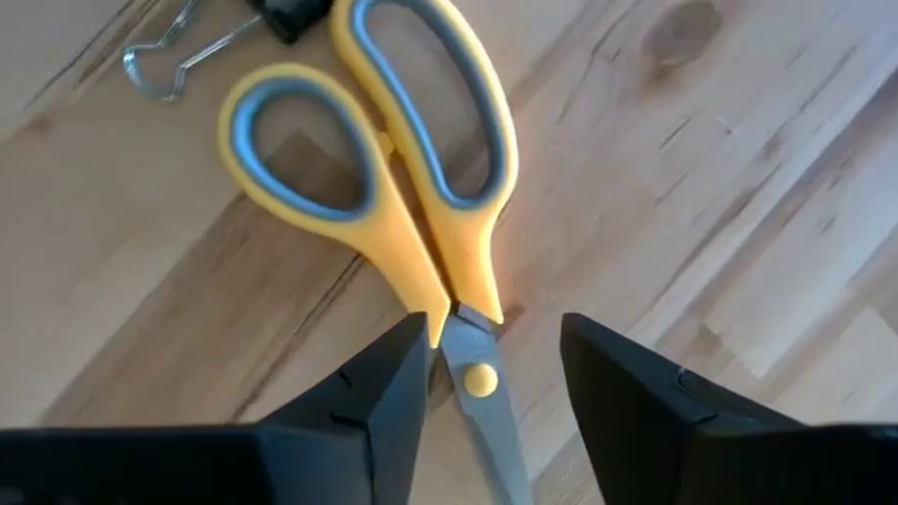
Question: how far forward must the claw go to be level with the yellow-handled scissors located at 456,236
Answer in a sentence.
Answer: Projected onto the approach axis, the distance from the fingertips to the yellow-handled scissors located at 456,236 comes to 2.7 centimeters.

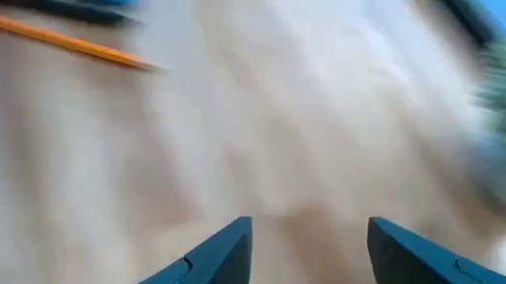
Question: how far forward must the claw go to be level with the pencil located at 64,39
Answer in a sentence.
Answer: Projected onto the approach axis, the distance from the fingertips to the pencil located at 64,39 comes to 13.9 centimeters.

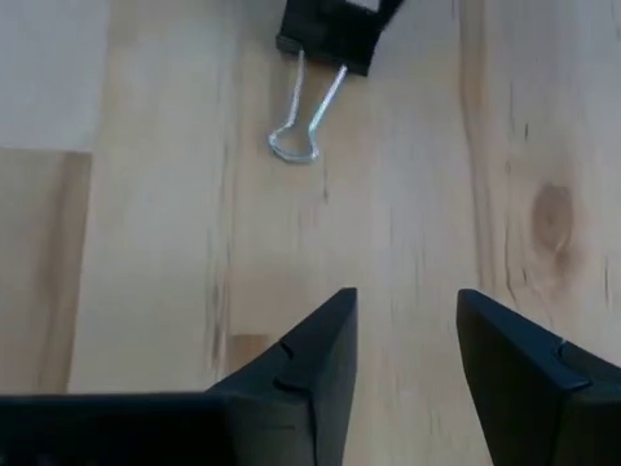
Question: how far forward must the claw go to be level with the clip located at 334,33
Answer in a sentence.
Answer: Projected onto the approach axis, the distance from the fingertips to the clip located at 334,33 comes to 5.8 centimeters.

